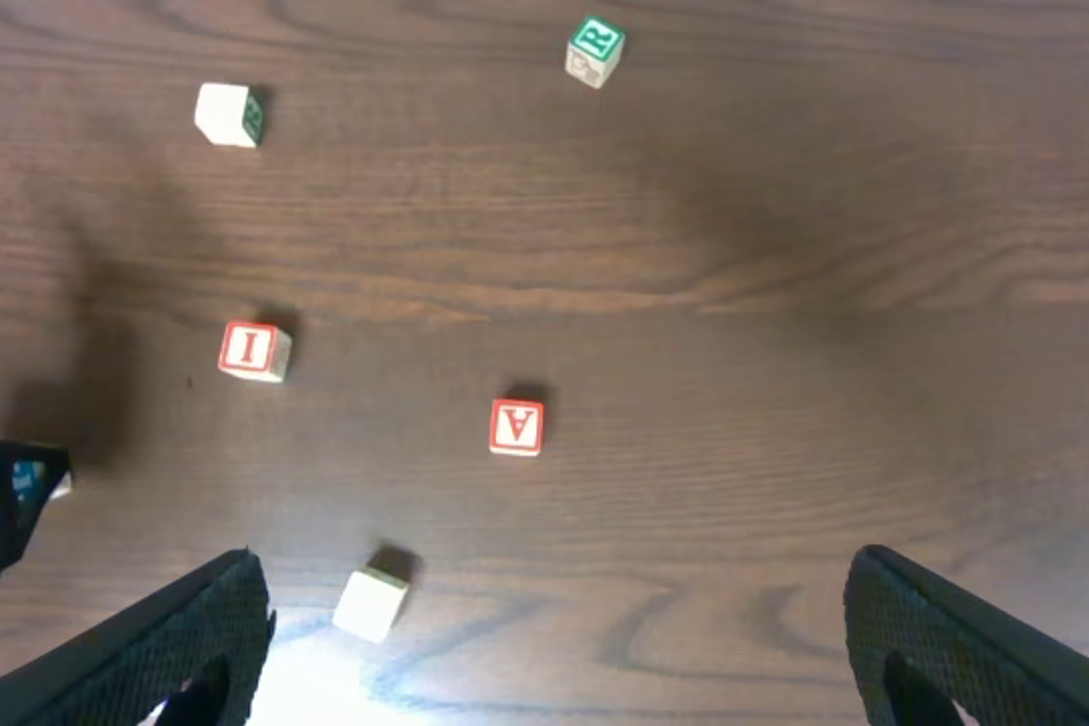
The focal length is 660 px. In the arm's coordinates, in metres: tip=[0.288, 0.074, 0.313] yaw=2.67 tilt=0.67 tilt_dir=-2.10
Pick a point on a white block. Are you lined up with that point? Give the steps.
White block: pixel (372, 601)
Spot straight below the gripper: (526, 540)
Error right in the picture ≈ -0.088 m
Error up in the picture ≈ -0.034 m
Picture right, in the arm's axes = (cos(yaw), sin(yaw)) = (cos(2.67), sin(2.67)) = (-0.891, 0.454)
Picture up, in the arm's axes = (-sin(yaw), cos(yaw)) = (-0.454, -0.891)
Move = error right × picture right + error up × picture up = -0.088 × (-0.891, 0.454) + (-0.034) × (-0.454, -0.891) = (0.094, -0.010) m
Goal = tip + move = (0.288, 0.074) + (0.094, -0.010) = (0.382, 0.064) m
Distance to move = √(0.094² + (-0.010)²) = 0.095 m
Lined up (within 0.02 m)? 0.095 ≥ 0.02, so no
